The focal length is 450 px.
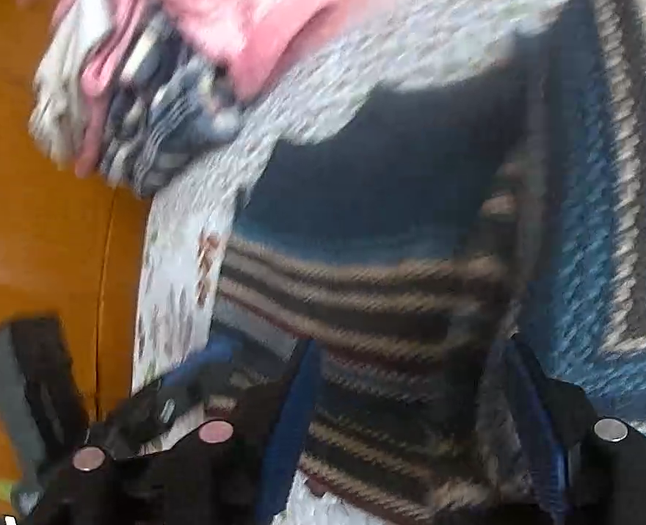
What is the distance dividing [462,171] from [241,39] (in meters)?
0.340

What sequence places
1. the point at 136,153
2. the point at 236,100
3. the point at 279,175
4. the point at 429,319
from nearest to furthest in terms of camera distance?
the point at 429,319, the point at 279,175, the point at 236,100, the point at 136,153

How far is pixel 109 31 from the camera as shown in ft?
1.628

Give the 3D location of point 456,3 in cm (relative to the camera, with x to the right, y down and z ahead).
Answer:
(9.3, -19.5, 28.7)

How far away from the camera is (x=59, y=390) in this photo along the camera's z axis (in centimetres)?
23.1

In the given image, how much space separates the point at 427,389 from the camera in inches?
9.31

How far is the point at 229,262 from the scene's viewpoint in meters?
0.427

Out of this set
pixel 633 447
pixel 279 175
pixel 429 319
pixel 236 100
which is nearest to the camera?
pixel 633 447

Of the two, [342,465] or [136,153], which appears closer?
[342,465]

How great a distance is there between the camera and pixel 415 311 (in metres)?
0.248

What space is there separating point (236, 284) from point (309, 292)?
0.114m

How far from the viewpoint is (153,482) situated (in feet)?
0.246

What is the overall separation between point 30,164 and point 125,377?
0.878 metres

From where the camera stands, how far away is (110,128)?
608 millimetres

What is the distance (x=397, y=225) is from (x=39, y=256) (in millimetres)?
1644

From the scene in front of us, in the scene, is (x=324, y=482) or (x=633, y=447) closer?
(x=633, y=447)

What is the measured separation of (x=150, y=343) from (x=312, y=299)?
0.468 metres

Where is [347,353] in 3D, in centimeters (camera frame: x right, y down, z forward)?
(1.5, 5.9, 28.8)

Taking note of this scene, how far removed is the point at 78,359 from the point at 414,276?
163.7cm

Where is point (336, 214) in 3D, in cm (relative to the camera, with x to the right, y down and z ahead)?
(0.9, -3.3, 31.4)

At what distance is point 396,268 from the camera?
263mm

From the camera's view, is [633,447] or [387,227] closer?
[633,447]

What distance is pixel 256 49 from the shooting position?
17.02 inches
